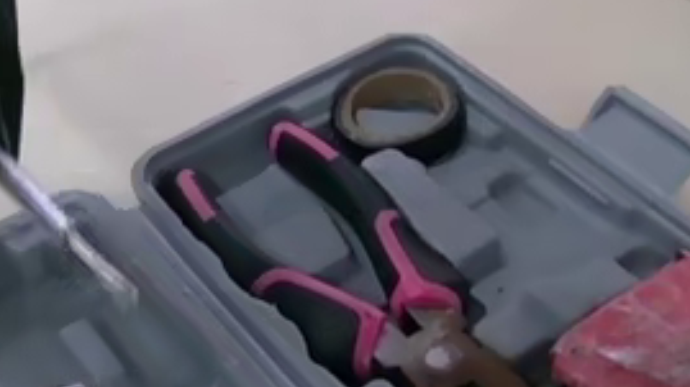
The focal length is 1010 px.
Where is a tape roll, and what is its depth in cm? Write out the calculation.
Location: (388, 108)
Edges: (334, 115), (465, 115)
Apparent size = 465 - 334 = 131 px
Actual size ≈ 4.3 cm
Depth = focal length * actual size / apparent size = 1010 * 4.3 / 131 = 33.2 cm
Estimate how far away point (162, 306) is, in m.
0.288
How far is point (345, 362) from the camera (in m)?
0.268
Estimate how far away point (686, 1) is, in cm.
39.2
